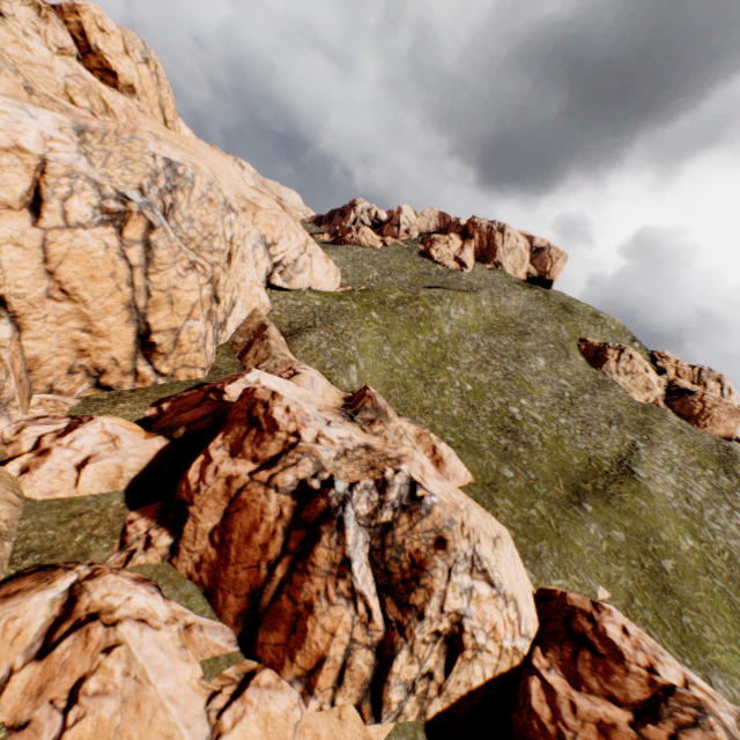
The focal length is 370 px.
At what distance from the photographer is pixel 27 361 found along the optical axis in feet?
63.8

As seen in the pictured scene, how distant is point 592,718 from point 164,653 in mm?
14250

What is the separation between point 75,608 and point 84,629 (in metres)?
0.84

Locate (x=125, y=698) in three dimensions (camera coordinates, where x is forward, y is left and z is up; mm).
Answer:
(10531, 6960, -9363)

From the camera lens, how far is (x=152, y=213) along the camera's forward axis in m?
21.3

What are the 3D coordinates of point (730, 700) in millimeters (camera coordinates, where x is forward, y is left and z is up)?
(18516, -18024, -16519)

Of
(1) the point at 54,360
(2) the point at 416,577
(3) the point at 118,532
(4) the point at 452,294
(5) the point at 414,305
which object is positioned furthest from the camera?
(4) the point at 452,294

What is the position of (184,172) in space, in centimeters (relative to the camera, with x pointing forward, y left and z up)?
(2389, 1198, 1273)

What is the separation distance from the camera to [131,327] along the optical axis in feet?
75.3

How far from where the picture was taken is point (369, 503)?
15.7 metres

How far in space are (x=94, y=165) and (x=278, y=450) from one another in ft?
60.1

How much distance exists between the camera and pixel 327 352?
3588 centimetres

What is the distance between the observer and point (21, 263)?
688 inches

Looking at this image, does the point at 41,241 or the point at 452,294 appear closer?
the point at 41,241

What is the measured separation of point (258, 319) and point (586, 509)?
33234mm

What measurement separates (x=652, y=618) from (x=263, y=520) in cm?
2383

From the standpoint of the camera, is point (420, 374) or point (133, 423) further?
point (420, 374)

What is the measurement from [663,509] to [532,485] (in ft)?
40.7

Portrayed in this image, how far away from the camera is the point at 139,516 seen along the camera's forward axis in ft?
54.7

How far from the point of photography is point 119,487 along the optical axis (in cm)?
1788

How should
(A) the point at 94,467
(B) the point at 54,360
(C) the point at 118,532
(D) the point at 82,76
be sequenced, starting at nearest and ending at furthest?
(C) the point at 118,532, (A) the point at 94,467, (B) the point at 54,360, (D) the point at 82,76

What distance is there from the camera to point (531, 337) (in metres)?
63.9

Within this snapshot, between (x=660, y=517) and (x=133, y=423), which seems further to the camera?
(x=660, y=517)
